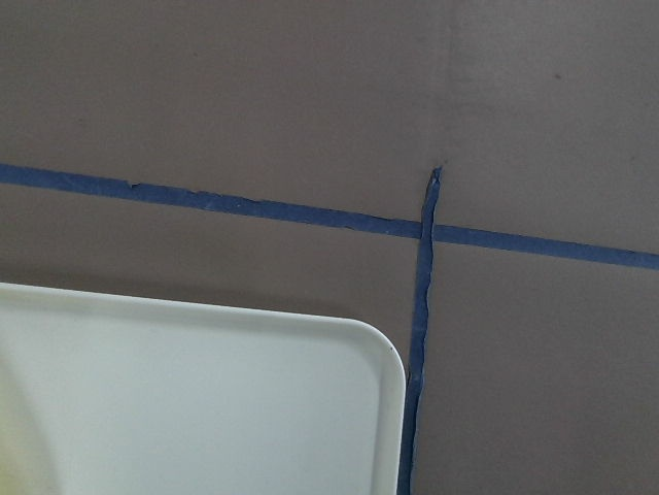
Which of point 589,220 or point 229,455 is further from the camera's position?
point 589,220

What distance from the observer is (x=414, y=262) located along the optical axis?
278mm

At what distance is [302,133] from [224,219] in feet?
0.216

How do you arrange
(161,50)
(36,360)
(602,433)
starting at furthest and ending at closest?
1. (602,433)
2. (161,50)
3. (36,360)

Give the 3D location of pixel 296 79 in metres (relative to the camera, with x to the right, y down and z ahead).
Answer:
(-0.020, -0.098, 0.277)

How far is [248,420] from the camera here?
0.252 metres

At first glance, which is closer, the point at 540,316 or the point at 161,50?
the point at 161,50

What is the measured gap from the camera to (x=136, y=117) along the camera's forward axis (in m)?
0.260

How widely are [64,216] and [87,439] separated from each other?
0.375 ft

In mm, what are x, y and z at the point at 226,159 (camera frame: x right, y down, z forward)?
(-58, -50, 266)

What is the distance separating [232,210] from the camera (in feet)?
0.865

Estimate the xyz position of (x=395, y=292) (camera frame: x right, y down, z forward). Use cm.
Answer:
(3.8, 2.4, 27.4)

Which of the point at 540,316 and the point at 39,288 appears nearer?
the point at 39,288

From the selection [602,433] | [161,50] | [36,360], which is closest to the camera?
[36,360]

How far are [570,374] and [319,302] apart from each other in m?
0.159

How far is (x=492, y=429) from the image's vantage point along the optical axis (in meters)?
0.277

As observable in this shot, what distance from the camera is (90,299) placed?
0.800 feet

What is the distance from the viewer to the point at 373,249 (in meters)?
0.275

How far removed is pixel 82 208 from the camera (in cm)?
25.1

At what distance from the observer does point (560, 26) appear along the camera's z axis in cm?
30.9

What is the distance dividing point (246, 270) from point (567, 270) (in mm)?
194

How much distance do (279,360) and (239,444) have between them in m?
0.048

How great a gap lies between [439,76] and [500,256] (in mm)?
115
